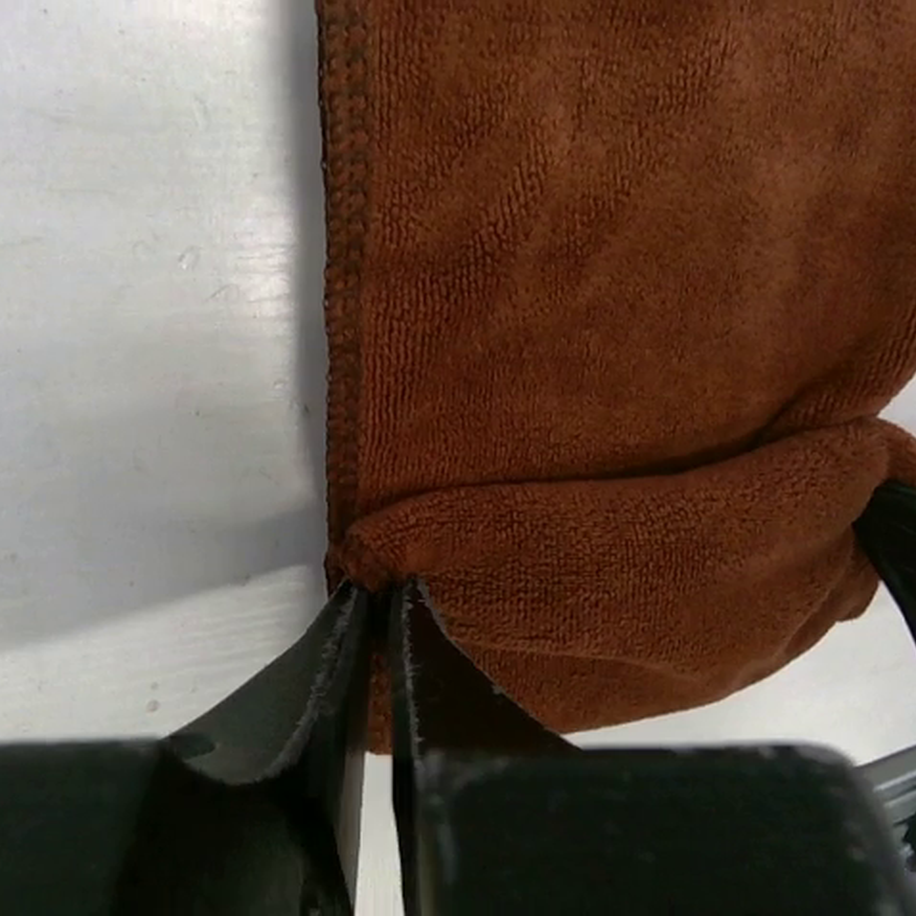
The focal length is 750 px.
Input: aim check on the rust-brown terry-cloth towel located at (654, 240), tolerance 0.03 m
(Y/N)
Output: N
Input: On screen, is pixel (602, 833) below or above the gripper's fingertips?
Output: below
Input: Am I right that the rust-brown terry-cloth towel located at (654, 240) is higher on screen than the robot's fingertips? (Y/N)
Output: Y
